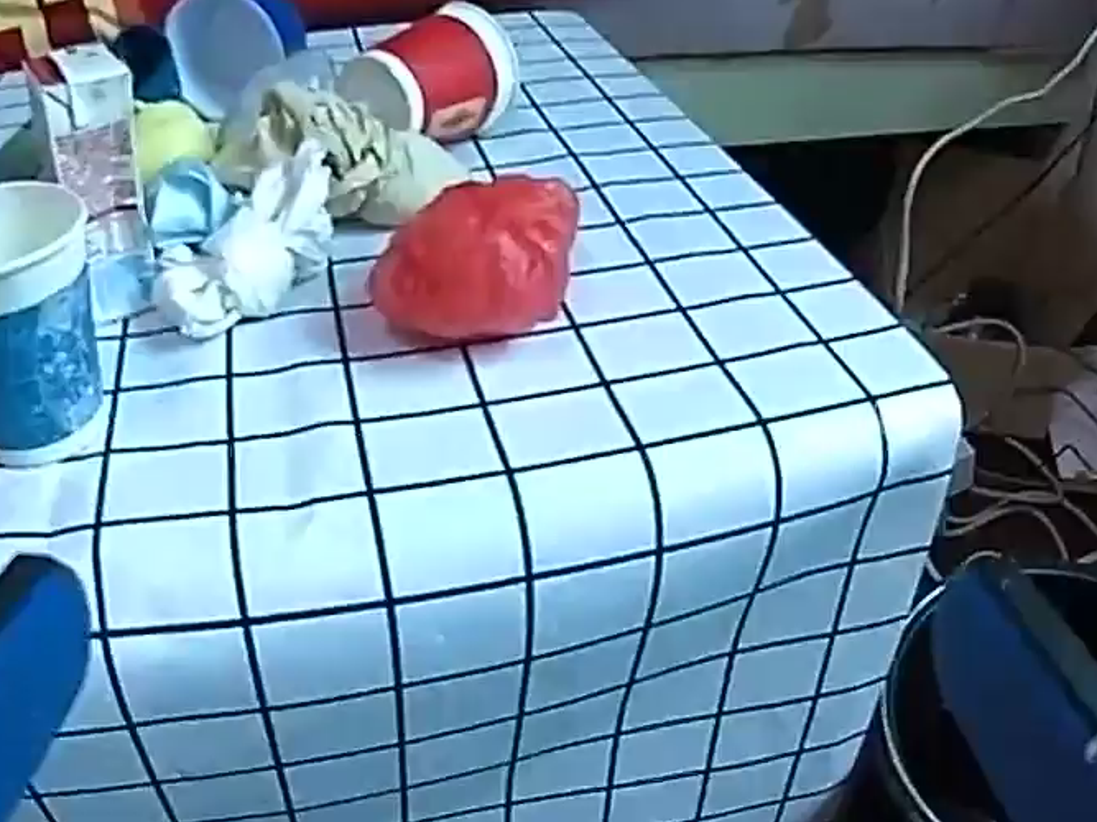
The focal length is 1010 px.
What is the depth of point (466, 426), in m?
0.347
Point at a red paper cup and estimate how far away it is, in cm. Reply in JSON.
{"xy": [444, 78], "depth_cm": 49.9}
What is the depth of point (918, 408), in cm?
34.9
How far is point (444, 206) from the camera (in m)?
0.368
